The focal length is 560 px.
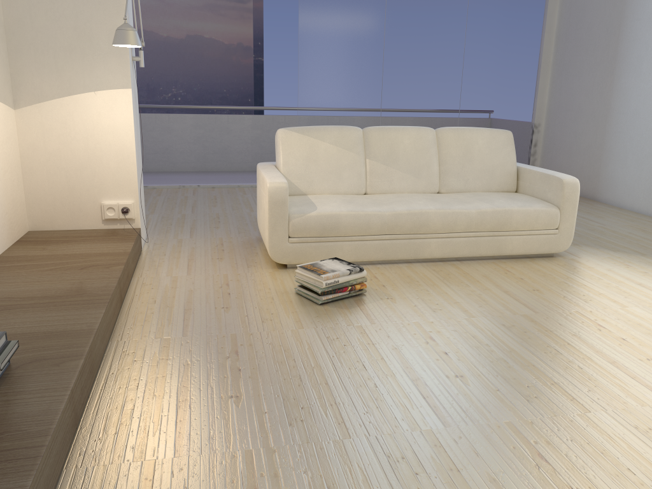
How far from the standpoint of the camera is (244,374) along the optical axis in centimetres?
226

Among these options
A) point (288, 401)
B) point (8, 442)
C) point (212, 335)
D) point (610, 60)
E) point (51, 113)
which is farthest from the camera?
point (610, 60)

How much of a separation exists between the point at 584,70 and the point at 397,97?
2.09m

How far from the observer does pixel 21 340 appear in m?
2.14

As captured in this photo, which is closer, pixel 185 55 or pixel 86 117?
pixel 86 117

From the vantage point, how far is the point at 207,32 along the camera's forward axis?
1179 centimetres

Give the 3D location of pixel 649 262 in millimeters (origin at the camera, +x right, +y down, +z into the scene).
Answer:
(2246, 126, 3924)

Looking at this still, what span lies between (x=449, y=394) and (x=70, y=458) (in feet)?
4.33

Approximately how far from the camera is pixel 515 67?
6.88 meters

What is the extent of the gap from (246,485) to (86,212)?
2722 millimetres

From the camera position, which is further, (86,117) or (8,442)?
(86,117)

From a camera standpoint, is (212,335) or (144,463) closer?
(144,463)

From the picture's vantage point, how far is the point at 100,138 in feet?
12.1

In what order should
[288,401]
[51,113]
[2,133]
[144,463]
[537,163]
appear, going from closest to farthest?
1. [144,463]
2. [288,401]
3. [2,133]
4. [51,113]
5. [537,163]

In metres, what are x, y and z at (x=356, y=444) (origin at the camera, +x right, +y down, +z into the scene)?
(0.10, 0.65, 1.83)

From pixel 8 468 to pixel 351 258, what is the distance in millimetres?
2484

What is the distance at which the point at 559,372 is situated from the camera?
2.33 m

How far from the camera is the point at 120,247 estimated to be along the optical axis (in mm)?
3409

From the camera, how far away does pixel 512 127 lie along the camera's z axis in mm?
7075

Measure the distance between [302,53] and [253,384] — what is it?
16.2 feet

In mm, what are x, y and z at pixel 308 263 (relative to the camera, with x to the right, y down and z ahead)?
(-99, 109, 3181)

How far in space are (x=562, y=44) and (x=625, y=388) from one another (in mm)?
5605

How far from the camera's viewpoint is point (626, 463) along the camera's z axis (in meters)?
1.76
